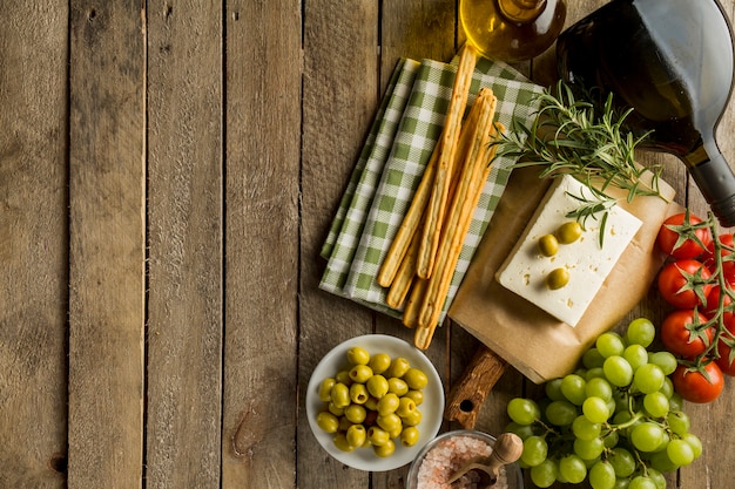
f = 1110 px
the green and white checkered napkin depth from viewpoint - 82 centimeters
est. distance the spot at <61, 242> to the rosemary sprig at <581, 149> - 39 centimeters
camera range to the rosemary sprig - 80 centimeters
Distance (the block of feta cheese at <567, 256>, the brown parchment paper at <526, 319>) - 6 centimeters
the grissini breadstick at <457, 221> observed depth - 81 centimeters
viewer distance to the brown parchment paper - 82 centimeters
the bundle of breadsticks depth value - 81 centimeters
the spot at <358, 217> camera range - 83 centimeters
